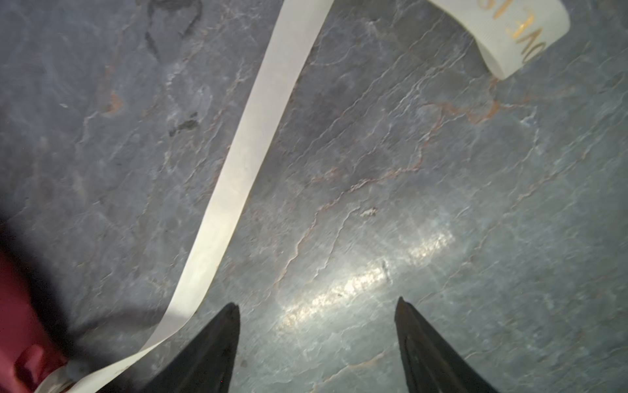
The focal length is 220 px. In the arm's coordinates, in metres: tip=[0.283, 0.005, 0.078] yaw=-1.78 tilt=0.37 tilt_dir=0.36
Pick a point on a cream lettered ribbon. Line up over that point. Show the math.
Cream lettered ribbon: pixel (513, 28)
Where the gripper would land: (333, 249)
Offset right in the image ≈ 0.079 m
Offset up in the image ≈ 0.112 m
Image right, in the arm's axes = (cos(yaw), sin(yaw)) = (cos(-1.78), sin(-1.78)) = (-0.208, -0.978)
Image up, in the arm's axes = (-sin(yaw), cos(yaw)) = (0.978, -0.208)
Move = offset right × image right + offset up × image up = 0.079 × (-0.208, -0.978) + 0.112 × (0.978, -0.208) = (0.093, -0.101) m
Goal = tip + move = (0.283, 0.005) + (0.093, -0.101) = (0.376, -0.096) m
Distance to move = √(0.093² + (-0.101)²) = 0.137 m
Lined up to begin with (within 0.02 m)? 0.137 ≥ 0.02, so no
